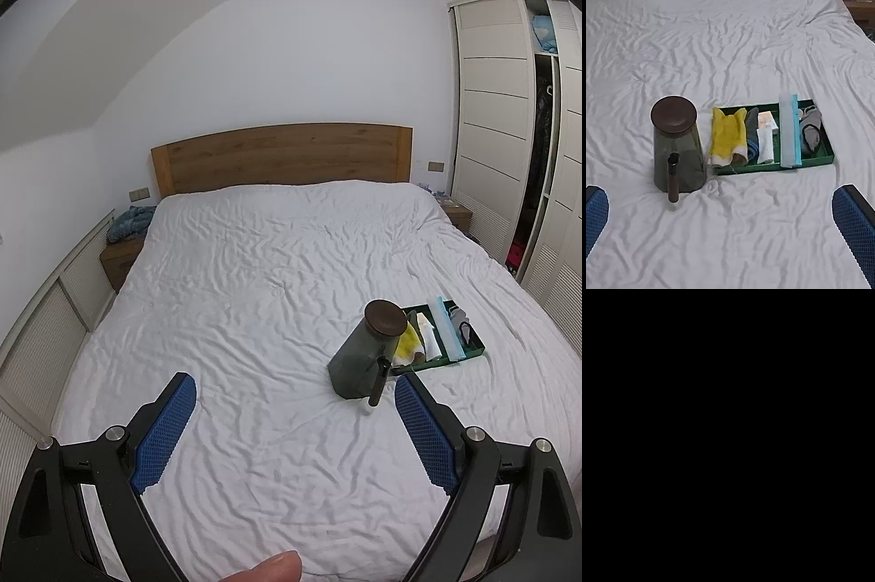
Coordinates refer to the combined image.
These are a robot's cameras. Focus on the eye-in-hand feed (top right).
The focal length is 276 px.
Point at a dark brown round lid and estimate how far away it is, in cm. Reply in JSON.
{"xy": [673, 114], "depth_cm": 51.4}
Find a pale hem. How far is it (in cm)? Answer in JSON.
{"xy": [720, 160], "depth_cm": 63.5}
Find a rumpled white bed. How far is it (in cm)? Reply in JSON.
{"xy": [671, 53], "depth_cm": 107.7}
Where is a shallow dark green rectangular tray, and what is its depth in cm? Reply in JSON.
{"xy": [828, 156], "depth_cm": 63.6}
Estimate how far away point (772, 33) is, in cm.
115.8
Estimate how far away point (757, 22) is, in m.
1.232
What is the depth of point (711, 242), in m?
0.523
